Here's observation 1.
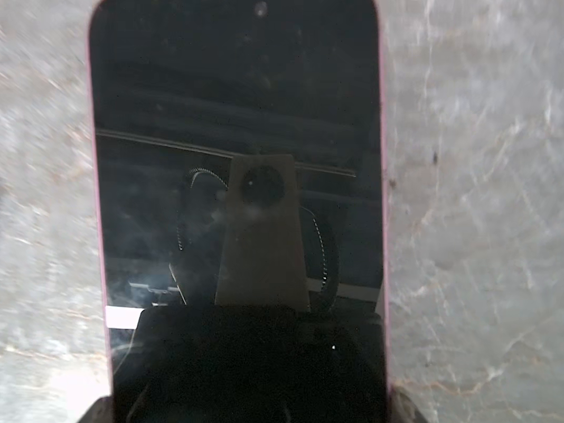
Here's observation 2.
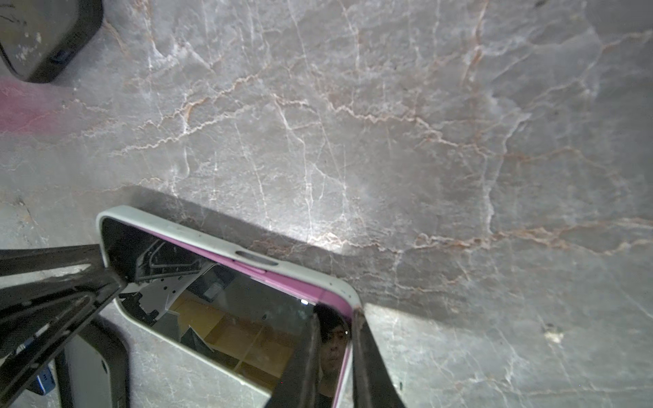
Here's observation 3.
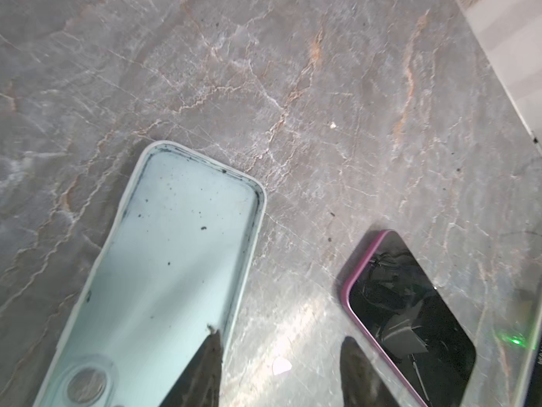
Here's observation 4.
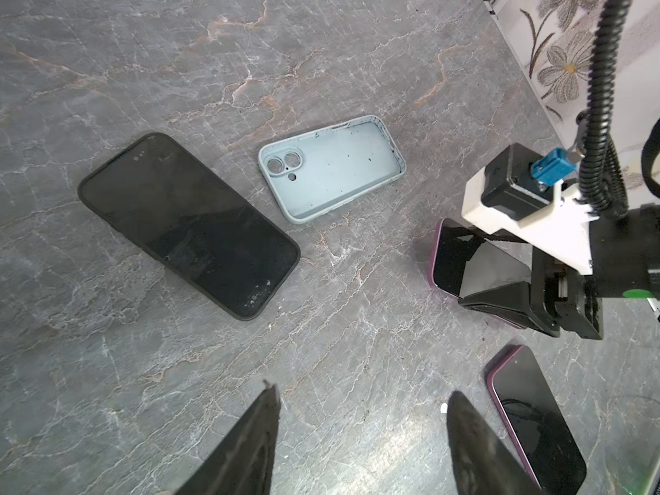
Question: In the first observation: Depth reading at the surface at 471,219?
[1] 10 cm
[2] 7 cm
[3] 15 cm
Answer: 3

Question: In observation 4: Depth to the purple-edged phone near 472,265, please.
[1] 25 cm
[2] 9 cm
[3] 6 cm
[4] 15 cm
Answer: 1

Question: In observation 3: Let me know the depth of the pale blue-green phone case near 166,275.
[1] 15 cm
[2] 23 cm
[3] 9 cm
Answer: 1

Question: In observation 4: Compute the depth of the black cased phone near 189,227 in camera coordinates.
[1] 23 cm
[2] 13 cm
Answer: 1

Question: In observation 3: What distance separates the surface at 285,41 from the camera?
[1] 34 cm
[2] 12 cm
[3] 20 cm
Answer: 3

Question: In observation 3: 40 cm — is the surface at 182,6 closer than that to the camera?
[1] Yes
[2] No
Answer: 1

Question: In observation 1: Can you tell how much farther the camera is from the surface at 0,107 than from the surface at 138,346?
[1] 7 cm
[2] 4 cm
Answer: 1

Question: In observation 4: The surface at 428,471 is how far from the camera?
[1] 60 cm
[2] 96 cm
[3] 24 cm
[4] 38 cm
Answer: 3

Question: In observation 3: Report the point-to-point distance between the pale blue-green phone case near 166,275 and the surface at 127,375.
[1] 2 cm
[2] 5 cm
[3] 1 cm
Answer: 2

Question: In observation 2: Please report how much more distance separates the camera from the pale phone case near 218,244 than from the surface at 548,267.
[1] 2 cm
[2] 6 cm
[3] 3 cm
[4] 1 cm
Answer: 3

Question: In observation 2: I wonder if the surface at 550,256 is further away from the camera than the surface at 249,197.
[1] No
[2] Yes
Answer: 1

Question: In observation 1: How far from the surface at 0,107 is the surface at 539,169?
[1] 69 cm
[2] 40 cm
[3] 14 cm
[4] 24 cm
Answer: 4

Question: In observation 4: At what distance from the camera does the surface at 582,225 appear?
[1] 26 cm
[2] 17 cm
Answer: 2

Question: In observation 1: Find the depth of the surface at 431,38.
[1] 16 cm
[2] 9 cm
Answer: 1

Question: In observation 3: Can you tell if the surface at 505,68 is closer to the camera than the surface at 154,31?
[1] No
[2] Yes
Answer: 1

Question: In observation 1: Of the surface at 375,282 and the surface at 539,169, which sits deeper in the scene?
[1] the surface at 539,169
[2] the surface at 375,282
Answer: 1

